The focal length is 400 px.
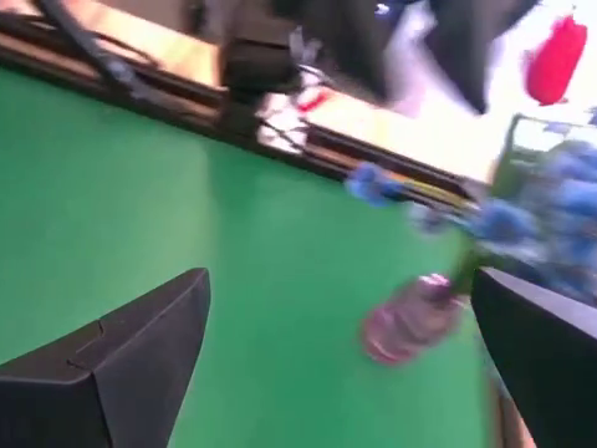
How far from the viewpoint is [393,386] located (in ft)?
1.33

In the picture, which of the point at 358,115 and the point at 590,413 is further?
the point at 358,115

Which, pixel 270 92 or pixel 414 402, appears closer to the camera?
pixel 414 402

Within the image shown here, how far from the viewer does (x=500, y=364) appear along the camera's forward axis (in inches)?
3.69

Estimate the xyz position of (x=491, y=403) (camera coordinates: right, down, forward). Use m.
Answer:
(0.207, 0.192, 0.423)

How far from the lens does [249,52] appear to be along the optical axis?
0.41 m

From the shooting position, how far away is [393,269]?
48.5cm

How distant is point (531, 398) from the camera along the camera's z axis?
83 millimetres

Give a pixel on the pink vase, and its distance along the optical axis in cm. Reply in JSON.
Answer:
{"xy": [407, 320], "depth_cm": 37.1}

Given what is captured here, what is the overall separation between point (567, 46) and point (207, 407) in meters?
0.36

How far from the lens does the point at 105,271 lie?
0.40 m

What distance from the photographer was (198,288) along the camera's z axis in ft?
0.32

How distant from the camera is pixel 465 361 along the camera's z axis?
0.44 m

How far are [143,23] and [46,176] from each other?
12.15 inches

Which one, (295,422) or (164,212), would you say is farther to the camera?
(164,212)

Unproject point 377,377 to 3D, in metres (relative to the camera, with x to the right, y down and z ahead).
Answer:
(0.081, 0.156, 0.407)

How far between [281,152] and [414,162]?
0.640ft

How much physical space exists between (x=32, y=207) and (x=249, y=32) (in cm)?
28.0
